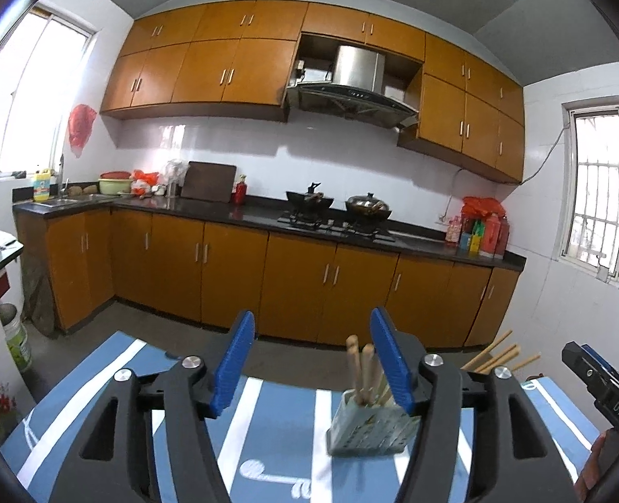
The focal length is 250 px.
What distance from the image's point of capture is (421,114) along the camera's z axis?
1396 mm

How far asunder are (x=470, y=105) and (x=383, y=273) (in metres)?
1.47

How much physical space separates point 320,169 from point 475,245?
1434mm

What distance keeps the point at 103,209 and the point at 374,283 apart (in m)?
1.84

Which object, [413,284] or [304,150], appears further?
[304,150]

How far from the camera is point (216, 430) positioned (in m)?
0.29

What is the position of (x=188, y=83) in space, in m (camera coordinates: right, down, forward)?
(-0.847, -1.170, 1.291)

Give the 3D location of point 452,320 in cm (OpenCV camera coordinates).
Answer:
(104.2, 50.5, 154.5)

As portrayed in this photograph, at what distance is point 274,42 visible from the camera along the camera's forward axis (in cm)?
123.7

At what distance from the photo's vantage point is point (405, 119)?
1.47 meters

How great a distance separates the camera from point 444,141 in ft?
4.73

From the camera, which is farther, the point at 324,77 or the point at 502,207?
the point at 502,207

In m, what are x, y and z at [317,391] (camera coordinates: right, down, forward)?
(0.015, 0.270, 0.425)

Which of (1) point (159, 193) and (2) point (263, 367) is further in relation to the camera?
(1) point (159, 193)

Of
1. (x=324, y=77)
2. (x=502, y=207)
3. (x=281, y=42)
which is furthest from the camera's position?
(x=502, y=207)

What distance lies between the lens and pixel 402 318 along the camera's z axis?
4.997 ft

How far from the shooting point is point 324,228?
1.46 metres

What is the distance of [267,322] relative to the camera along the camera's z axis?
1.50m

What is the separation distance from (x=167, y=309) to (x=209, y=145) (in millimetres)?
1299

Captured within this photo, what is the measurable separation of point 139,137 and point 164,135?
29.1 centimetres

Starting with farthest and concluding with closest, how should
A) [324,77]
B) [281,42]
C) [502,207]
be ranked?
[502,207] > [324,77] > [281,42]

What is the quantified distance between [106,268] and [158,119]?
1343 mm

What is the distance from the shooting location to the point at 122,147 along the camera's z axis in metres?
1.72
